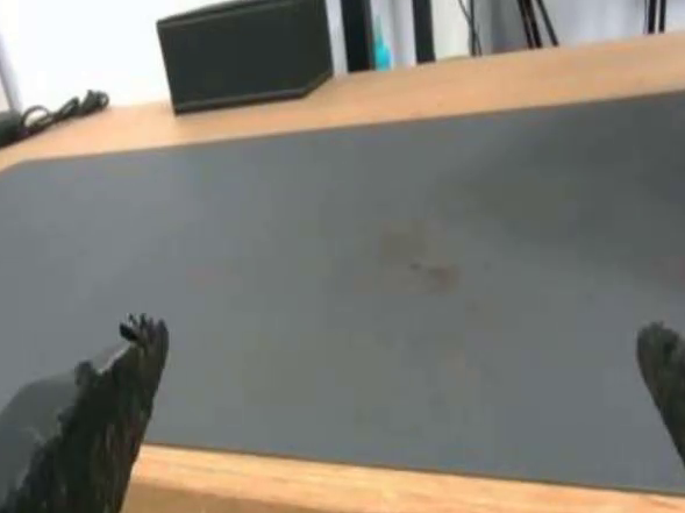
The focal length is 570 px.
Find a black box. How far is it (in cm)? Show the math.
Location: (258, 48)
Endpoints: (166, 69), (328, 36)
Apparent size = sqrt((328 - 166)^2 + (69 - 36)^2) = 165 px
True size: about 22.4 cm
Distance = focal length * true size / apparent size = 570 * 22.4 / 165 = 77.4 cm
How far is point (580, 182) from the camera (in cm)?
37.9
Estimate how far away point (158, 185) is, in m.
0.547
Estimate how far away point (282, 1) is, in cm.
70.8
